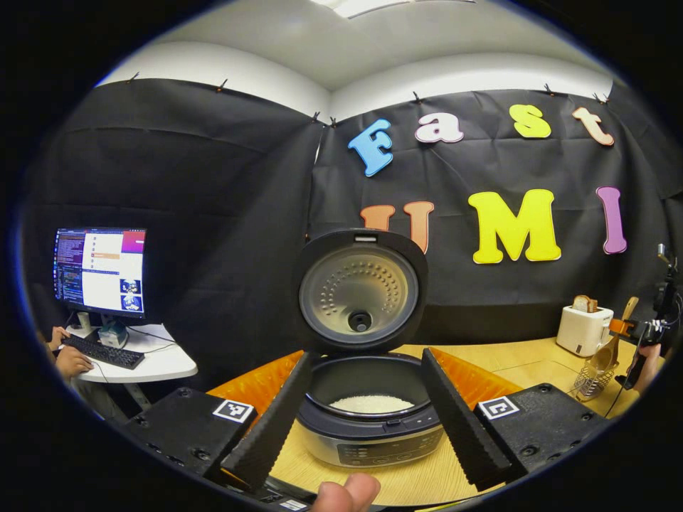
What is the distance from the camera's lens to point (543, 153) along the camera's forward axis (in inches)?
20.21

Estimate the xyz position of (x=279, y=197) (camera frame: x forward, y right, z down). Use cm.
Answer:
(103.3, -30.2, -31.9)

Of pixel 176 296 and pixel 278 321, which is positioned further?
pixel 278 321

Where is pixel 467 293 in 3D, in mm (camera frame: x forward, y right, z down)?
(704, 446, 152)

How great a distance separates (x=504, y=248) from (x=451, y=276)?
0.23 meters

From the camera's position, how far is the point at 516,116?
0.56 m

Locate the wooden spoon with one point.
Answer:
(606, 350)

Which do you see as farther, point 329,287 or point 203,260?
point 203,260

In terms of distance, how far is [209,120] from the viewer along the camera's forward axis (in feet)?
2.24

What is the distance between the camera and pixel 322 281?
1.165 ft

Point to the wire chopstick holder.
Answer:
[591, 384]

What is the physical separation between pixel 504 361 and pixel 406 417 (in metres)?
0.53

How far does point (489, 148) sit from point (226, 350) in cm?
147.3

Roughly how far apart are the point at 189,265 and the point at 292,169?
0.72m

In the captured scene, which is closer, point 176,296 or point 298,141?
point 176,296

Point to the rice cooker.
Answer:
[370,434]

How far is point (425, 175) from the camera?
84.5 cm

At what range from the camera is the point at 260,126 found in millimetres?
885

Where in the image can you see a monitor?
(101,272)

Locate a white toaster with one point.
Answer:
(583,328)

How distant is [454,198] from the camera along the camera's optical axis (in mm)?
760

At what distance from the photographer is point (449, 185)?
2.545 feet
